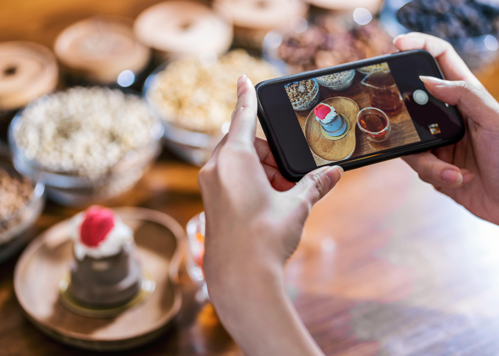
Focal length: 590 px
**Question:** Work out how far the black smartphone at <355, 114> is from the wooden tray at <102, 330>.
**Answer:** 30.6 cm

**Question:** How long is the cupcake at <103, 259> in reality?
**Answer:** 9.6 cm

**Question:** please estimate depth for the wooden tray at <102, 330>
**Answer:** 55.5 cm

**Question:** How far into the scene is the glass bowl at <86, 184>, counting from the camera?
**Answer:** 64.2 cm

